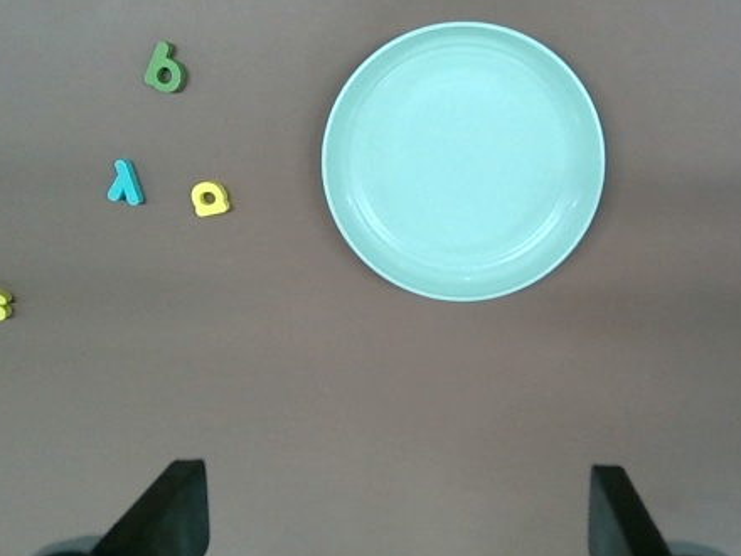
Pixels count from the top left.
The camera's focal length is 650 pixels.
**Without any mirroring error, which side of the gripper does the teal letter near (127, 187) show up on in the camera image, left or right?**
left

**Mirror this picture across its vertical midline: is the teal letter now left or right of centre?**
right

